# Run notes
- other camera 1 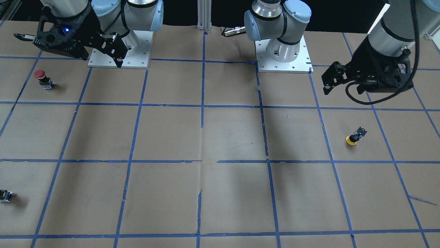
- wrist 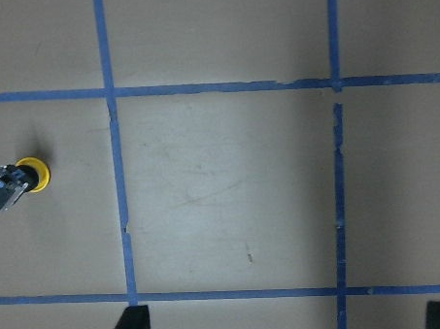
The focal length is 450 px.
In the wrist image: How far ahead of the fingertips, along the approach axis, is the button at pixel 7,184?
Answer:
Around 26.5 cm.
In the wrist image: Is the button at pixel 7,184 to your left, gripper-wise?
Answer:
Yes.
